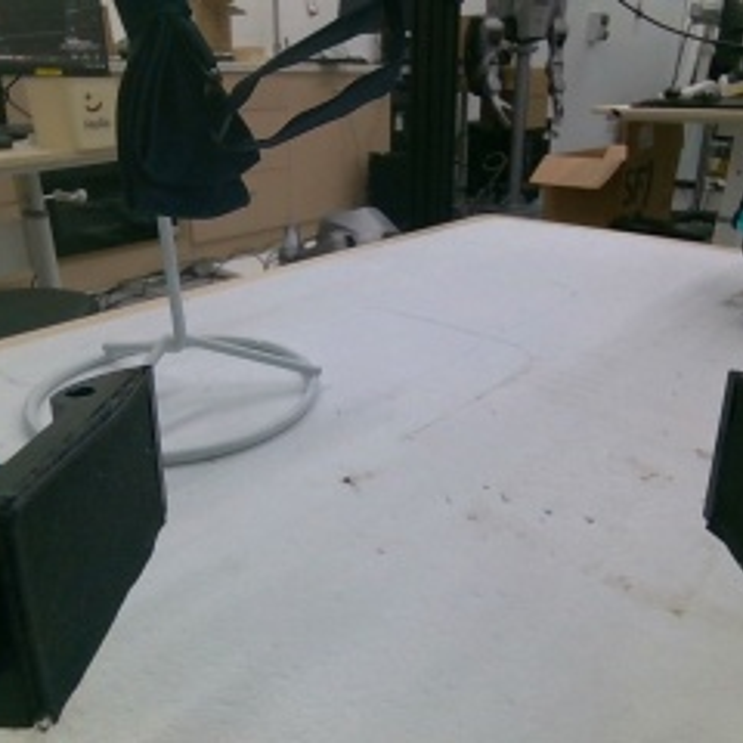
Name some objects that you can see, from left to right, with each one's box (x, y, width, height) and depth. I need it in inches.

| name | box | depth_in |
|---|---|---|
| cardboard box | [22, 77, 96, 75] | 57.1 |
| dark blue fabric bag | [115, 0, 287, 220] | 7.1 |
| cardboard box | [502, 68, 49, 62] | 143.1 |
| cardboard box | [529, 124, 155, 102] | 93.2 |

